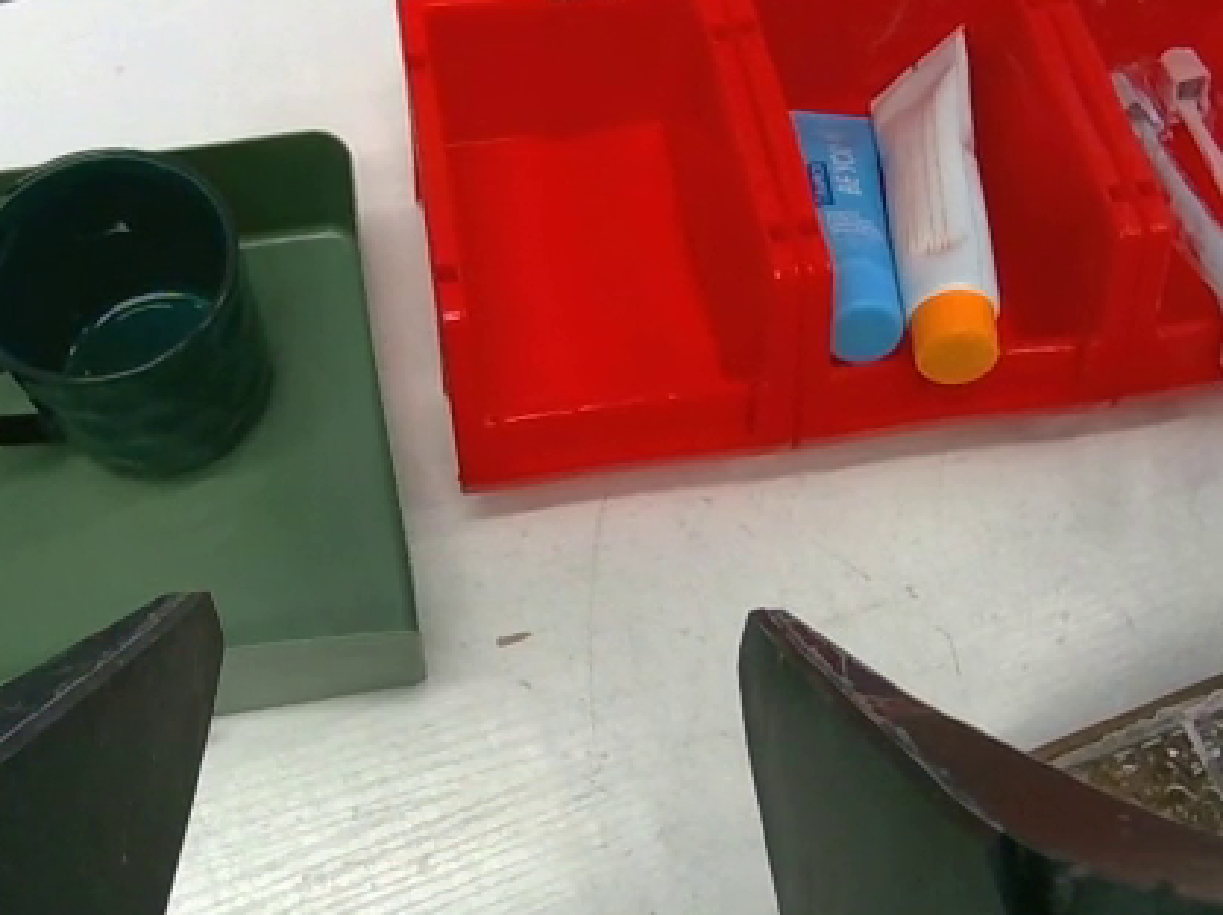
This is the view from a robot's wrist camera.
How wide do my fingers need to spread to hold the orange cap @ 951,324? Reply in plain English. The orange cap @ 951,324 is approximately 2.6 cm in width.
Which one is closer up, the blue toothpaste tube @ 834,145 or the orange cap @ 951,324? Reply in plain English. In the comparison between the blue toothpaste tube @ 834,145 and the orange cap @ 951,324, the closer to the camera is the orange cap.
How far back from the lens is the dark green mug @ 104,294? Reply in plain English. Measured from the camera, the dark green mug @ 104,294 is 43.2 cm away.
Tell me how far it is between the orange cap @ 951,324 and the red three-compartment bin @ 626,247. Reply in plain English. The segment joining the orange cap @ 951,324 and the red three-compartment bin @ 626,247 has a length of 13.8 cm.
